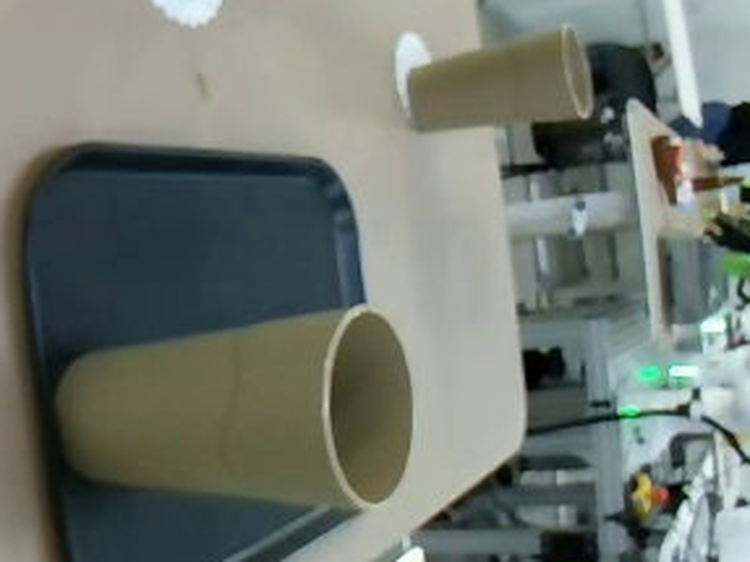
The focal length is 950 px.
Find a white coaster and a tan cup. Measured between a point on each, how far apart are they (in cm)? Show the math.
White coaster: at (194, 9), depth ≈ 58.5 cm
Tan cup: at (288, 411), depth ≈ 36.5 cm
Difference across the image ≈ 23.4 cm
Depth difference = 58.5 - 36.5 = 22.0 cm
Distance = √(difference across the image² + depth difference²) = √(23.4² + 22.0²) = 32.1 cm
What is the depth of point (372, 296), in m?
0.763
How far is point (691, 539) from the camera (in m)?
2.389
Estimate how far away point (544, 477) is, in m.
2.478
